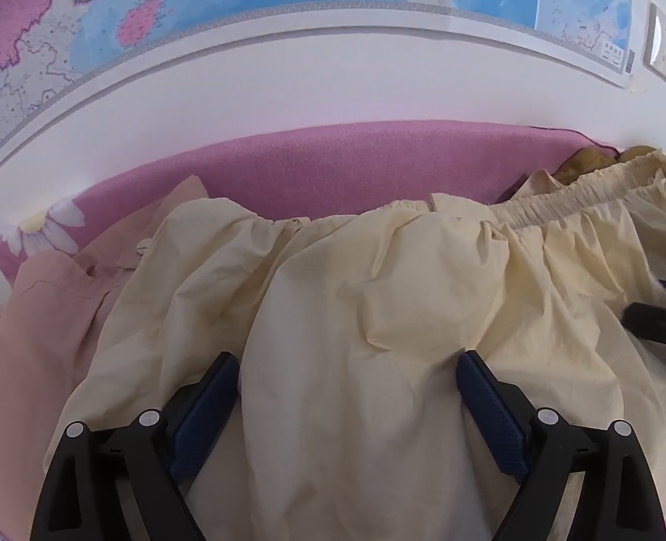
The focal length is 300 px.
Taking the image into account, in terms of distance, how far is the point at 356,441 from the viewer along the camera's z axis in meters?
0.083

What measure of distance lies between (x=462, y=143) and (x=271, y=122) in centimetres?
14.6

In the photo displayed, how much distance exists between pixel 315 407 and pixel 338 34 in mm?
209

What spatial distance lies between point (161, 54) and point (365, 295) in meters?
0.212

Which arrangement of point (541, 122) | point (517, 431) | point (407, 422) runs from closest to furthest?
1. point (517, 431)
2. point (407, 422)
3. point (541, 122)

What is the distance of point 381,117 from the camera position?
7.93 inches

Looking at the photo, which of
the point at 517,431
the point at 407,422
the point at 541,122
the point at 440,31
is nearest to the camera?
the point at 517,431

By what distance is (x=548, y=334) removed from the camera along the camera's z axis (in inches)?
4.44

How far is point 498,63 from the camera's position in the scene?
16.4 centimetres

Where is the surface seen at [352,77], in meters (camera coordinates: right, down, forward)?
(0.012, -0.134, 0.177)

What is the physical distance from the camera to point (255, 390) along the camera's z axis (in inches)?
3.50

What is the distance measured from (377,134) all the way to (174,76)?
0.513ft

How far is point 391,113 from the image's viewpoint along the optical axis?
0.651ft

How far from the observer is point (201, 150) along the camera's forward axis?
0.657ft

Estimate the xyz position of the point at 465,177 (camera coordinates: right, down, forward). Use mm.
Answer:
(110, -78, 225)

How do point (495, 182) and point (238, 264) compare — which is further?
point (495, 182)

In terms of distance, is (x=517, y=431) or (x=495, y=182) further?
(x=495, y=182)

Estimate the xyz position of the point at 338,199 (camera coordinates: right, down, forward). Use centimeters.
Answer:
(0.4, -5.6, 23.1)

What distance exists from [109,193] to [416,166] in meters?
0.252

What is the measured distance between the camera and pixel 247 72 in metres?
0.167

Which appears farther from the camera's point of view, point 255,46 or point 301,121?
point 301,121

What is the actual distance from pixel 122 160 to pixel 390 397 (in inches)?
9.85

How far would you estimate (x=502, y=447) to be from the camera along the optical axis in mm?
65
